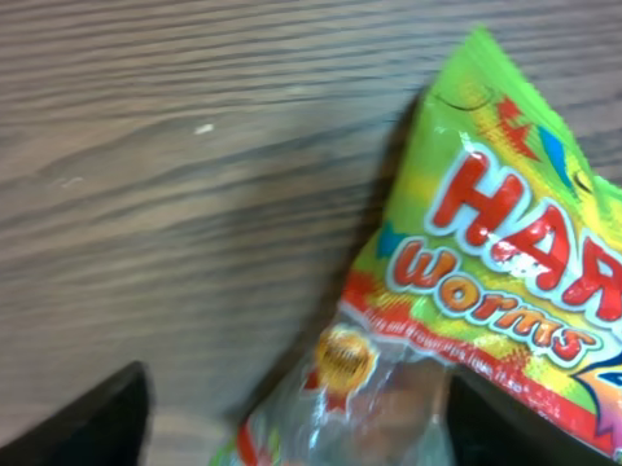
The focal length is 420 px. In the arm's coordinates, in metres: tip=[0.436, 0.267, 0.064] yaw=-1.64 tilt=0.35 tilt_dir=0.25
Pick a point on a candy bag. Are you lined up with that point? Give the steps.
Candy bag: pixel (530, 276)
Where the gripper would land: (317, 301)
Gap right in the picture ≈ 0.068 m
Gap up in the picture ≈ 0.017 m
Picture right, in the arm's axes = (cos(yaw), sin(yaw)) = (cos(-1.64), sin(-1.64)) = (-0.069, -0.998)
Picture up, in the arm's axes = (-sin(yaw), cos(yaw)) = (0.998, -0.069)
Move = gap right * picture right + gap up * picture up = 0.068 * (-0.069, -0.998) + 0.017 * (0.998, -0.069) = (0.012, -0.069) m
Target = tip + move = (0.436, 0.267) + (0.012, -0.069) = (0.448, 0.198) m
Length of the move = sqrt(0.012^2 + (-0.069)^2) = 0.070 m
Lined up (within 0.02 m)? 0.070 >= 0.02, so no
